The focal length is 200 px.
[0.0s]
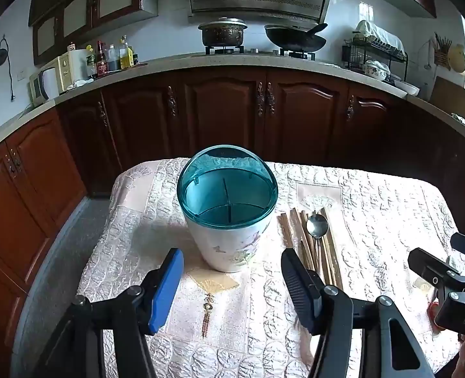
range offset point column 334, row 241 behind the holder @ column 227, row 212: 6.5 centimeters.
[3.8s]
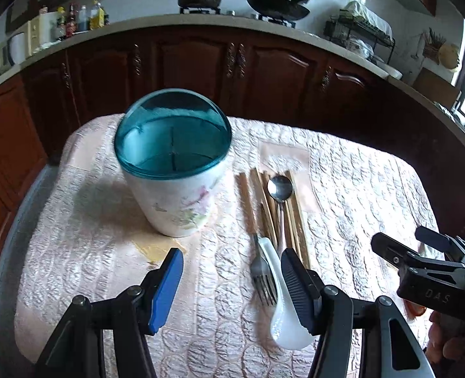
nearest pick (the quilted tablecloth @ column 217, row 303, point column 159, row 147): The quilted tablecloth @ column 217, row 303.
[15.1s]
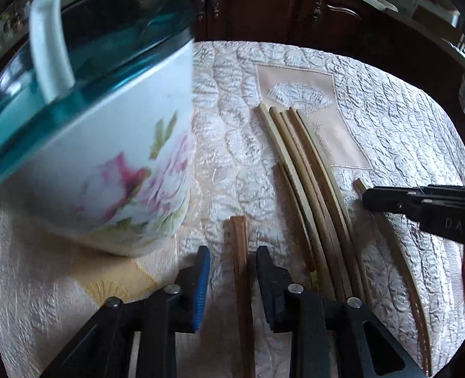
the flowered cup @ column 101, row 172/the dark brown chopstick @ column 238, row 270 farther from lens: The dark brown chopstick.
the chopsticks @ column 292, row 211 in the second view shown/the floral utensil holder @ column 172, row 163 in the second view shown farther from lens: The chopsticks.
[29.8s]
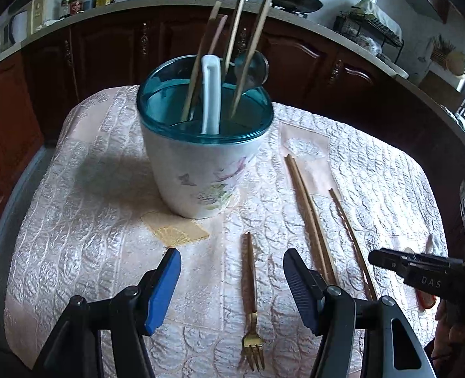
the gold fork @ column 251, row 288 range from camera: 17.4 centimeters.
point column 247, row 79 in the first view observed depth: 76.1 centimeters.
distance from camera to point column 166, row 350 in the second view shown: 14.0 centimeters.
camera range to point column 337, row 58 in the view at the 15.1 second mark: 20.2 centimeters.
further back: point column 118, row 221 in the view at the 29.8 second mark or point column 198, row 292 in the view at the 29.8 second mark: Point column 118, row 221 in the view at the 29.8 second mark.
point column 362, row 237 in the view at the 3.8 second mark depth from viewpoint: 27.0 centimeters.
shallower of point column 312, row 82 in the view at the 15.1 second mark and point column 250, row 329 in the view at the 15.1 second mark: Point column 250, row 329 in the view at the 15.1 second mark.
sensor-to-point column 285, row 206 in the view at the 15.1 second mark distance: 14.1 centimeters.
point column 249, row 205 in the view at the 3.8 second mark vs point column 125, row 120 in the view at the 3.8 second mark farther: Point column 249, row 205 in the view at the 3.8 second mark.
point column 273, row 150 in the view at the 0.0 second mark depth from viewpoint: 96.9 centimeters.
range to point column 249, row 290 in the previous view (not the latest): 11.1 centimeters.
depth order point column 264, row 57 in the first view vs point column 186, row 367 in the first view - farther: Point column 264, row 57 in the first view.
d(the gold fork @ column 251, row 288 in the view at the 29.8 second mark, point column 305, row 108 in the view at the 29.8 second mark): 94.6 centimeters.
